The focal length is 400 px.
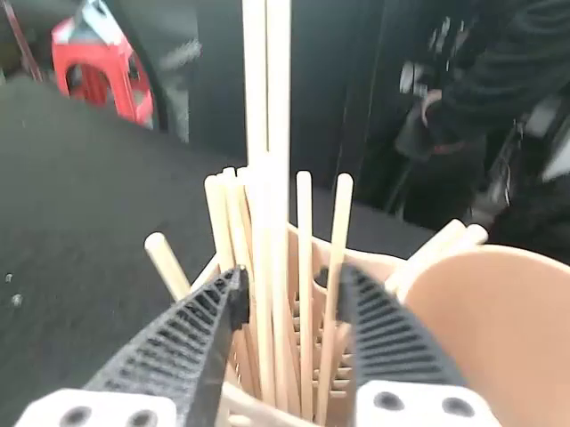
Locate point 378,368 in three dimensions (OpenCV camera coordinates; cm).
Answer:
(2.0, 3.3, 8.4)

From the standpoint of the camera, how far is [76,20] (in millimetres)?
1253

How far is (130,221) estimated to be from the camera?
0.37 metres

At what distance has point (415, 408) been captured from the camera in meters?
0.07

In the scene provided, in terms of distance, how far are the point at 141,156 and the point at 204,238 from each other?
13.8cm

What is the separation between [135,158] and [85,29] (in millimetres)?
1070

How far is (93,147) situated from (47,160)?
0.05 metres

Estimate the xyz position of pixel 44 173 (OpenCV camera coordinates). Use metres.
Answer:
(-0.238, -0.035, 0.409)

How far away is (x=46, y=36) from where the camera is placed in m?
1.35

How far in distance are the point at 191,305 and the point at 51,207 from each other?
0.33 m

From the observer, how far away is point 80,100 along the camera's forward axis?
504mm

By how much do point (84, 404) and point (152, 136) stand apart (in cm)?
41.7

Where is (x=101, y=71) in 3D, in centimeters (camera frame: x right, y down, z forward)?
(-61.5, -47.0, 139.9)

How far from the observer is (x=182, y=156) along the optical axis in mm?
435

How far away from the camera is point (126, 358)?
0.281ft

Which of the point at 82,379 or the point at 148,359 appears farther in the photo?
the point at 82,379

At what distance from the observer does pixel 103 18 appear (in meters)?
1.25

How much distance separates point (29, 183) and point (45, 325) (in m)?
0.17

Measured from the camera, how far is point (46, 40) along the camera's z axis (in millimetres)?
1357

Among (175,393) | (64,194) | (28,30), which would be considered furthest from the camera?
(28,30)

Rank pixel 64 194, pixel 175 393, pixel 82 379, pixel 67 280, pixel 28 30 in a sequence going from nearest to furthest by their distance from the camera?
pixel 175 393 → pixel 82 379 → pixel 67 280 → pixel 64 194 → pixel 28 30

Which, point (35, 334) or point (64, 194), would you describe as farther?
point (64, 194)

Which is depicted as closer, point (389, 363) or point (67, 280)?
point (389, 363)
